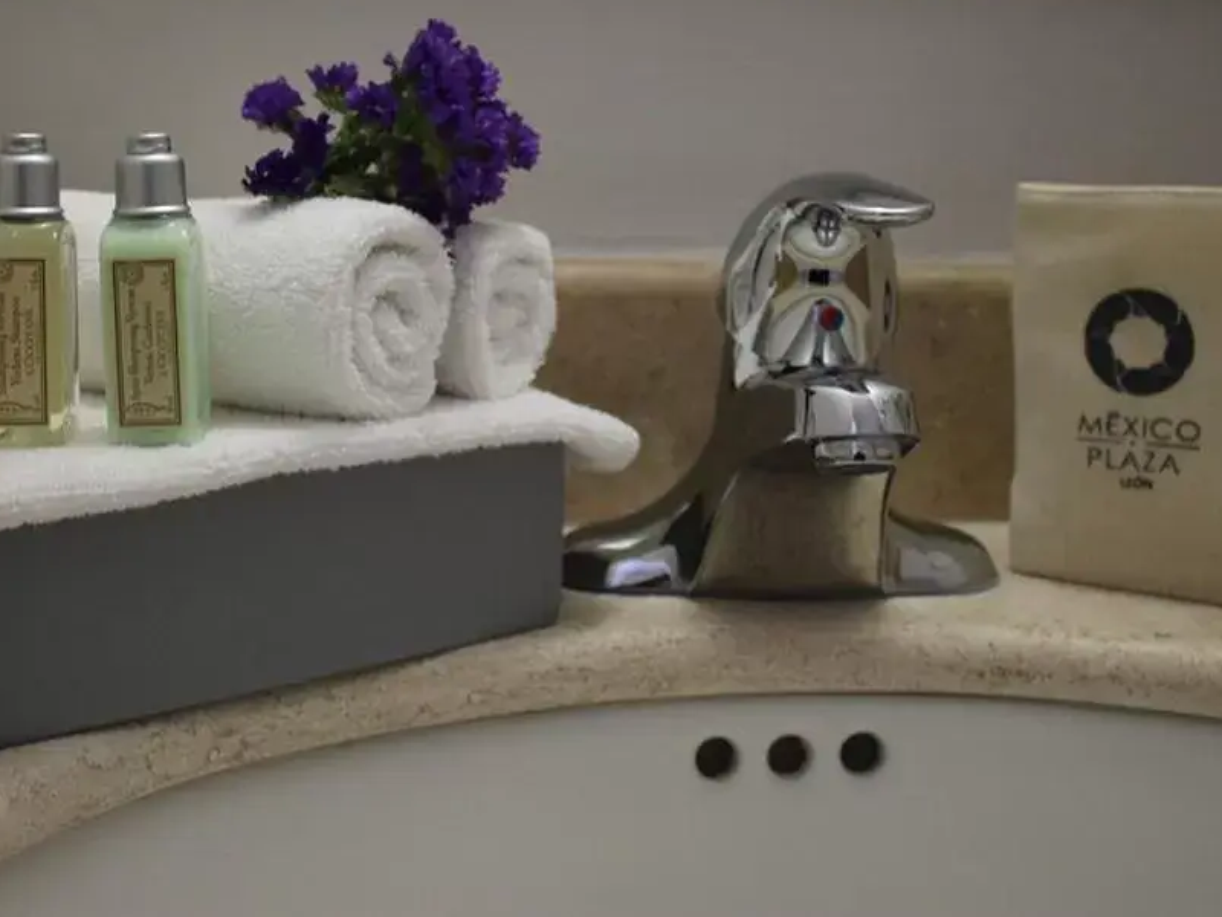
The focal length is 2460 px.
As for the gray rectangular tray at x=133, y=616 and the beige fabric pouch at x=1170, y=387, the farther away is the beige fabric pouch.
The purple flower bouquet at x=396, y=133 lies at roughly 90 cm from the camera.
